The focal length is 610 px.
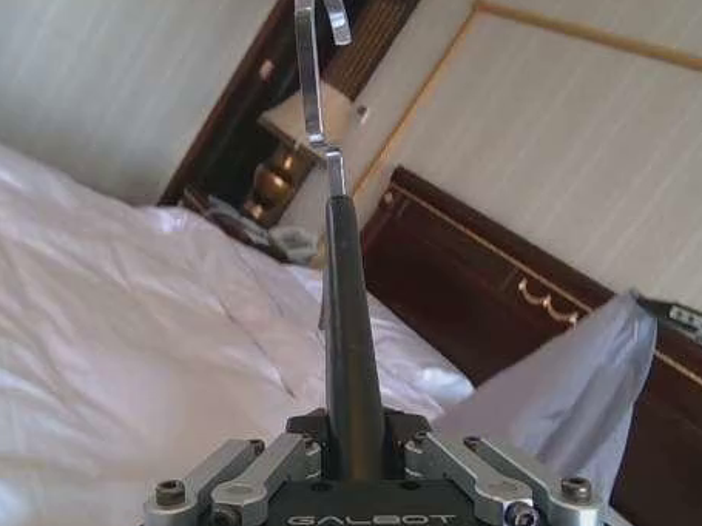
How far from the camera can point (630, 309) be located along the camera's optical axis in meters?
0.624

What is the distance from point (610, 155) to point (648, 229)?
32.1cm

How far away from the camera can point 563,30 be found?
2.473 meters

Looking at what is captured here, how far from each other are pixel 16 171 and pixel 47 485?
1.073 meters

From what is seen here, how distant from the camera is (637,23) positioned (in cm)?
229.1

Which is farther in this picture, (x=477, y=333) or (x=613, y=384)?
(x=477, y=333)

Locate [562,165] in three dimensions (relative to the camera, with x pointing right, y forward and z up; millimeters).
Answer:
(777, 2293, 356)

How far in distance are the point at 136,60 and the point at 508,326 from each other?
2703 mm

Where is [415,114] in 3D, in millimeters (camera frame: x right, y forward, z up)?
(294, 2825, 674)

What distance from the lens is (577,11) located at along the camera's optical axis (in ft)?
8.091

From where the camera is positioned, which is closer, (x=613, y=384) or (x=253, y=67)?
(x=613, y=384)

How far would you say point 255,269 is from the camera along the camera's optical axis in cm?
181.5

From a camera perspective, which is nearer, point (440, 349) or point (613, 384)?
point (613, 384)

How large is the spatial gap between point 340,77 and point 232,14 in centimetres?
103.3

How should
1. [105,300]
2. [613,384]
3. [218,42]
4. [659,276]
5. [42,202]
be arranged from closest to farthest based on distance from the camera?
[613,384], [105,300], [42,202], [659,276], [218,42]

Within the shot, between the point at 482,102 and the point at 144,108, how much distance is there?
84.81 inches

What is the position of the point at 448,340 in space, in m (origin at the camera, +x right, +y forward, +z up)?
(0.363, 2.288, -0.291)

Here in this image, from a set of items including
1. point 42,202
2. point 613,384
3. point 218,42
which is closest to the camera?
point 613,384

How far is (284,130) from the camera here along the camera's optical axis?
276.6 cm

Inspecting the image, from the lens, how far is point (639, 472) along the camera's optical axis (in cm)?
177.1

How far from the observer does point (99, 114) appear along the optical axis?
3.591 metres

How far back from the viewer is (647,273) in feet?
6.531

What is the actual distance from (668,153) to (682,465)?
100.4 cm
